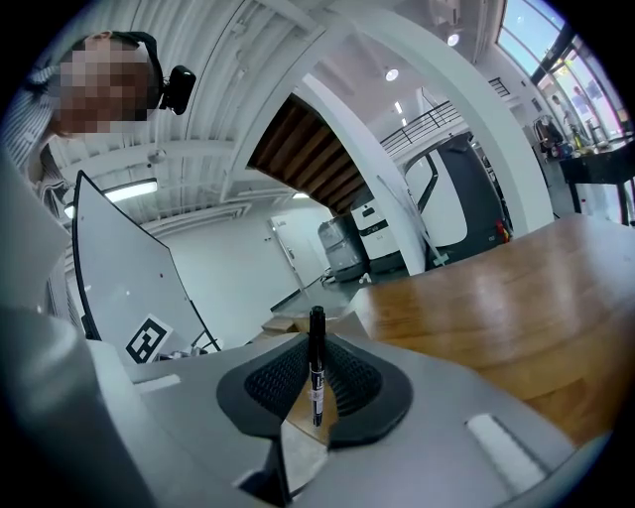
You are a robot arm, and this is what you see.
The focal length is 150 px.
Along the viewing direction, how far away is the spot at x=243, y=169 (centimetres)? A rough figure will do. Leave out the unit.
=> 195
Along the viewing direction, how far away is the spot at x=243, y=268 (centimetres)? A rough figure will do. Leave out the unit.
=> 288
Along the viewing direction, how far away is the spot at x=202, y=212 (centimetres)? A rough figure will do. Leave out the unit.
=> 222
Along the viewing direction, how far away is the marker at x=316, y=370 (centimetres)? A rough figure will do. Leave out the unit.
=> 10
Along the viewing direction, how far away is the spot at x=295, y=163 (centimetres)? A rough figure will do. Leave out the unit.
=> 218
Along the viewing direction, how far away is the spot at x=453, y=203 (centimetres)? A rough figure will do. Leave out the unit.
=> 89
